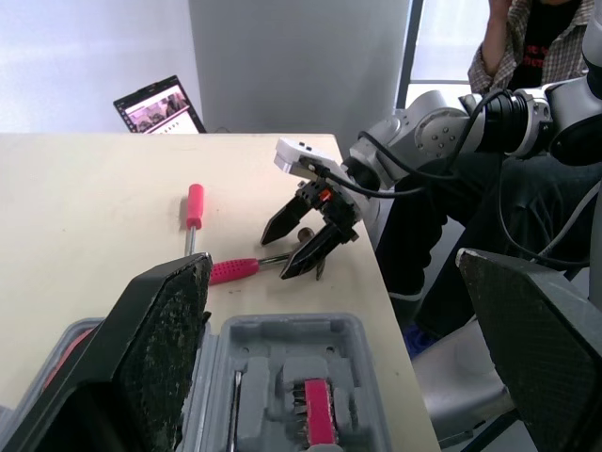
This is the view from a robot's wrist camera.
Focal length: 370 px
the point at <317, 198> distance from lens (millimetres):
358
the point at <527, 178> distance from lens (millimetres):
721
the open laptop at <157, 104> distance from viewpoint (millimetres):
979
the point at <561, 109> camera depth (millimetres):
324
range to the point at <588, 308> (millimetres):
66
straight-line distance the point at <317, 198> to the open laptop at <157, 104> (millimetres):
802
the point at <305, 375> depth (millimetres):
273
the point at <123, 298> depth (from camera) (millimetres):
68
